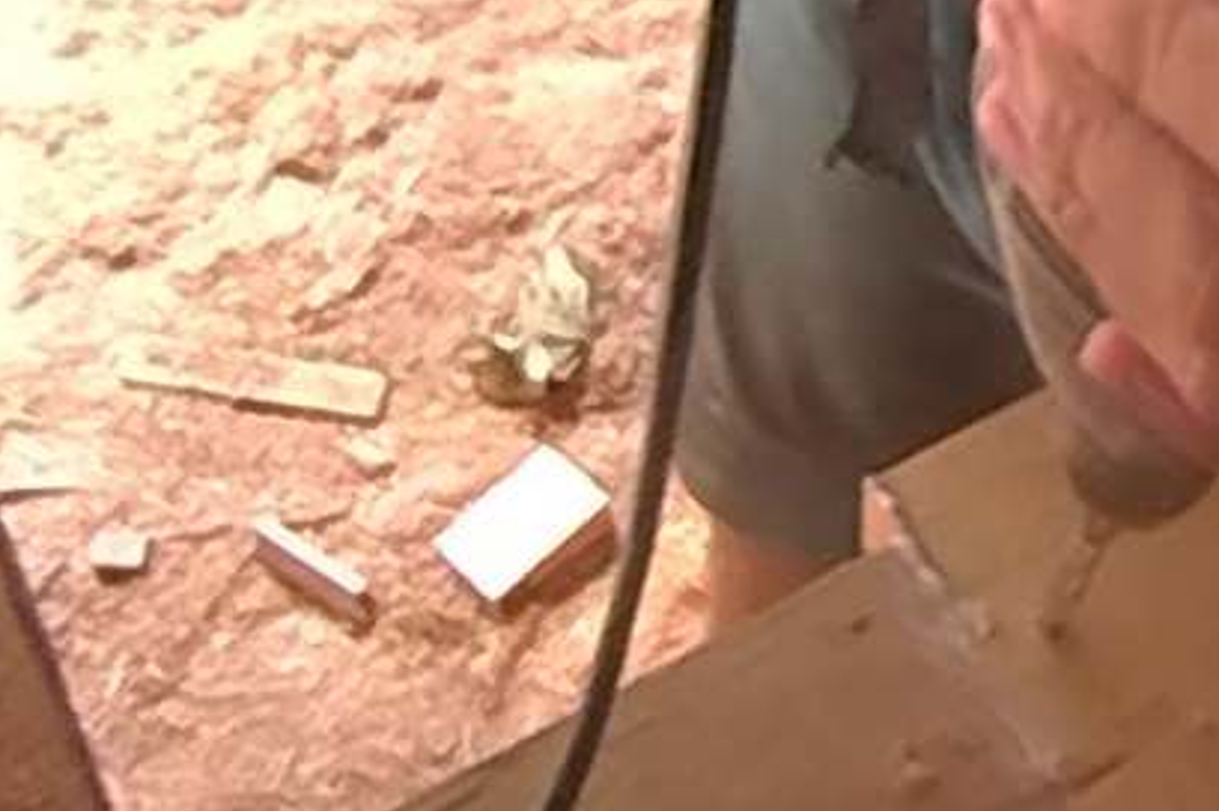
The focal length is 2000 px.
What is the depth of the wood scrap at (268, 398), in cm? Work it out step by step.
Edges: (117, 370), (387, 401)
True size ≈ 19.4 cm
Size in pixels = √((387 - 117)² + (401 - 370)²) = 272 px
Depth = focal length × true size / size in pixels = 2000 × 19.4 / 272 = 142.6 cm
